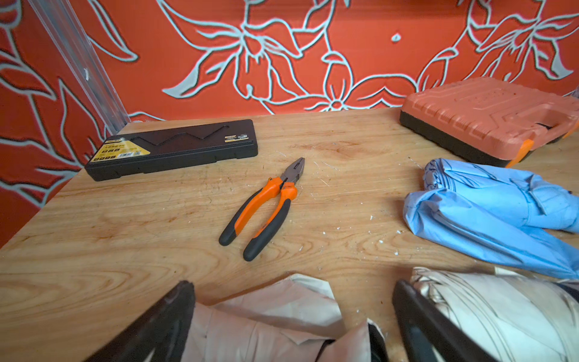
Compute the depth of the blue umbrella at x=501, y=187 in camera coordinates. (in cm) Roughly 22.5 cm.
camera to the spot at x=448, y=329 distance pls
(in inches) The camera is 2.6 in from the spot at x=448, y=329.
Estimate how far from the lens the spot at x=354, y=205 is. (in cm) About 26.4 cm.
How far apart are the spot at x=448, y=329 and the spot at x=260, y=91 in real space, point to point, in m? approx 0.473 m
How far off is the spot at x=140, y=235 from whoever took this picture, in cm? 23.5 cm, roughly.
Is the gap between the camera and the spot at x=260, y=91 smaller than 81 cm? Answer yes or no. yes
